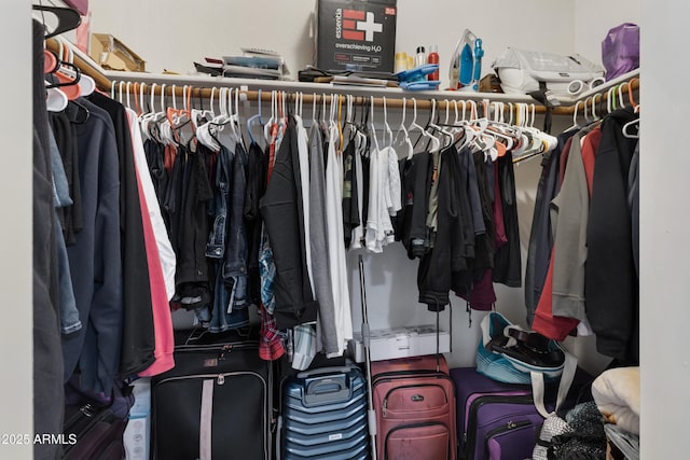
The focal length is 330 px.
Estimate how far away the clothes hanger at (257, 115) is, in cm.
125.8
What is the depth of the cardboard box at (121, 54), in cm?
128.9
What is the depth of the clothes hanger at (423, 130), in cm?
137.2
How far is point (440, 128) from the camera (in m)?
1.32
